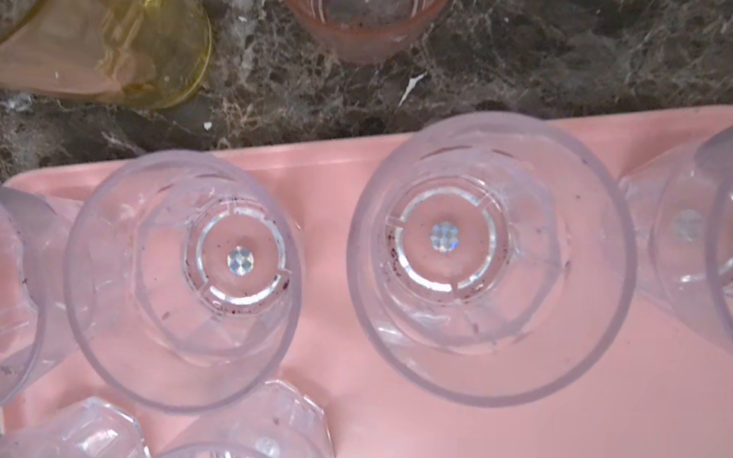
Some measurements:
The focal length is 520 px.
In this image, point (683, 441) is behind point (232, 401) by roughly 9 cm.
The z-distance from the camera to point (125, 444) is 25 cm.
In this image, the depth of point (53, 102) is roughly 25 cm.
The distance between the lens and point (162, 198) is 20 cm.
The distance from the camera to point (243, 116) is 25 cm.
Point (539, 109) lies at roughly 25 cm from the camera.
